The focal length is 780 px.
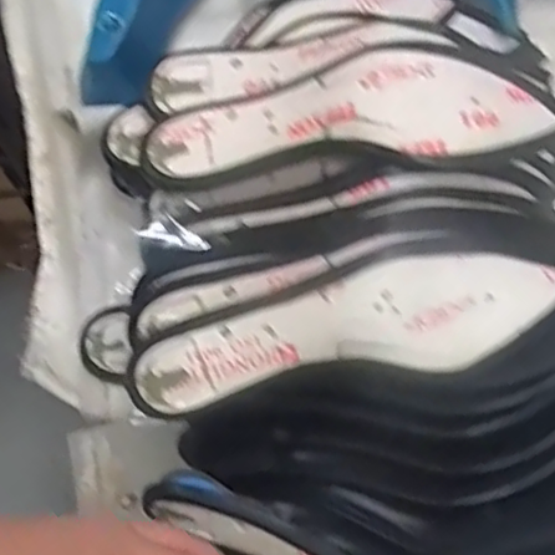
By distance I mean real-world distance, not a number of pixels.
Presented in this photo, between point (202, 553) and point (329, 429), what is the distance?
9.3 cm

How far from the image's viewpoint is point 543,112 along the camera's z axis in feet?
1.44

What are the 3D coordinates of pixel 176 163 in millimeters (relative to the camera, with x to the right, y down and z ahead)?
(-58, -65, 448)

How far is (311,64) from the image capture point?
450 millimetres

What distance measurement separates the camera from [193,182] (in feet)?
1.47

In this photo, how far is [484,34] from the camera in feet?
1.83

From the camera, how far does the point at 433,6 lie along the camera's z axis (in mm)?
523

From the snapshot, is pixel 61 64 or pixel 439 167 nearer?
pixel 439 167

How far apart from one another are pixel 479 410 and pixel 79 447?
242 millimetres

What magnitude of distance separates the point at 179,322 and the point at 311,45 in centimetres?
18.2

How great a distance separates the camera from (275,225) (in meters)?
0.43

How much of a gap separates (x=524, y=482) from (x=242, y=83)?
272 millimetres

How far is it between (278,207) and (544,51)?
269 millimetres

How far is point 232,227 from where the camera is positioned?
1.422 feet

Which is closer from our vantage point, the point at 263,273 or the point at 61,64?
the point at 263,273

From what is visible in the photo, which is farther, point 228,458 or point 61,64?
point 61,64

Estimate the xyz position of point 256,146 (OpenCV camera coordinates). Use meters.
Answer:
(-0.012, -0.074, 0.440)

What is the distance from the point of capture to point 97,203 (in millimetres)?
526

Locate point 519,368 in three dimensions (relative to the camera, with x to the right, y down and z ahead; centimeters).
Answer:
(12.4, 4.7, 40.2)

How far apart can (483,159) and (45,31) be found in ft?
1.15

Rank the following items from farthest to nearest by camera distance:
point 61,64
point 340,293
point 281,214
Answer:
point 61,64 > point 281,214 > point 340,293

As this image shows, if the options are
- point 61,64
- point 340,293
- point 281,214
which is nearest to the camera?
point 340,293

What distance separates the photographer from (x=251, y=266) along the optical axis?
0.41 metres
